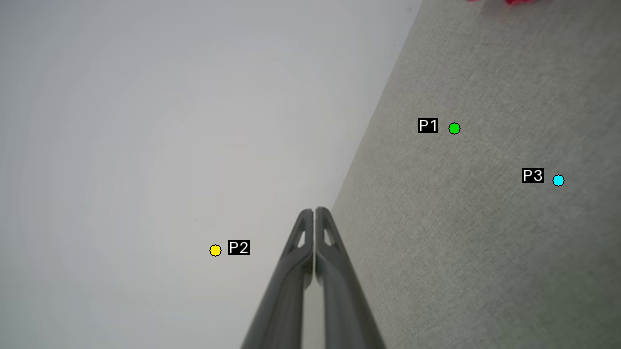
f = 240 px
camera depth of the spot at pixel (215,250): 637 mm
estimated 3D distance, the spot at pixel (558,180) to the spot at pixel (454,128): 85 mm
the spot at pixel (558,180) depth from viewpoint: 116 mm
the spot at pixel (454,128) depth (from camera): 191 mm
